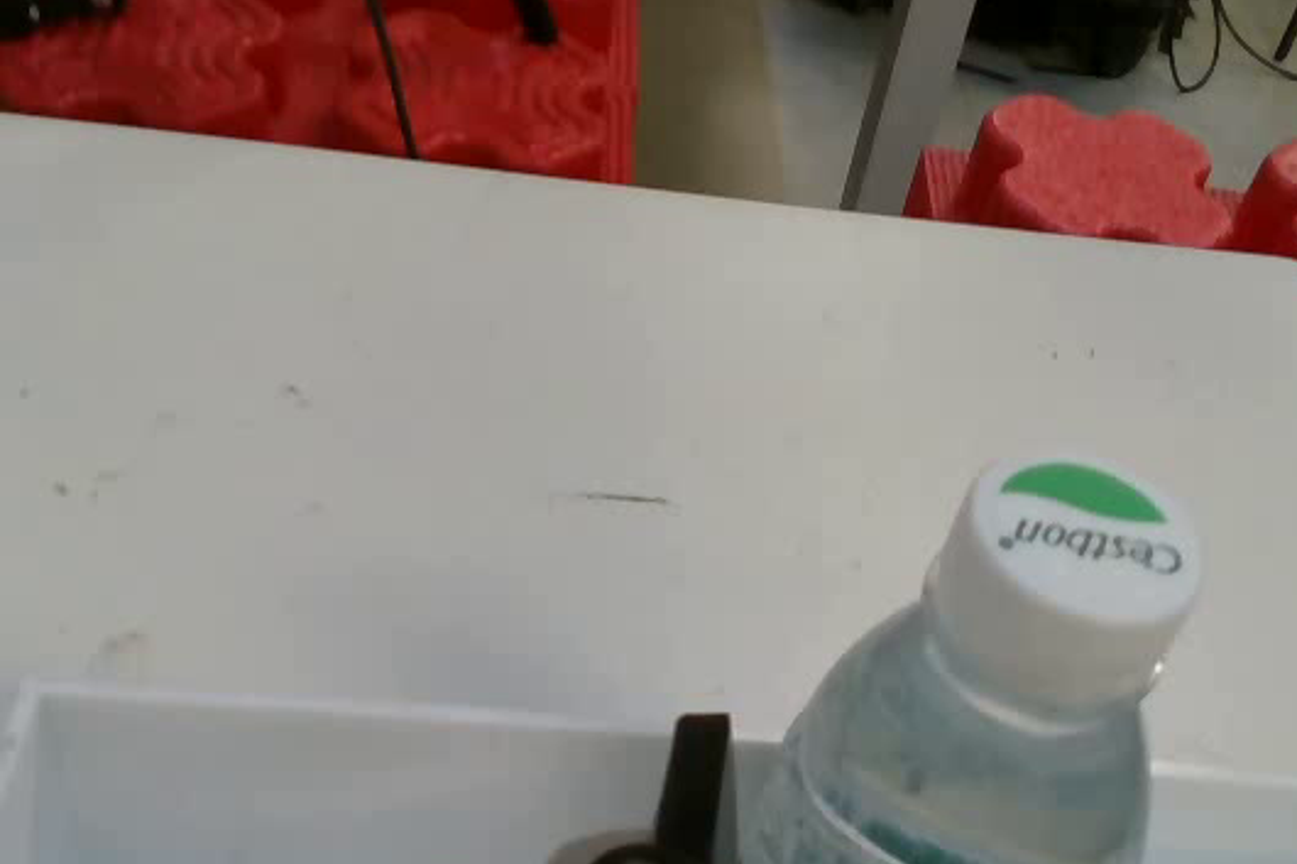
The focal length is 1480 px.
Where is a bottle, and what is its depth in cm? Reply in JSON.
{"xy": [955, 801], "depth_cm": 20.5}
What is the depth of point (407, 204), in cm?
52.6
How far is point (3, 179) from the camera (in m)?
0.49
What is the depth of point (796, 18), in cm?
181.7
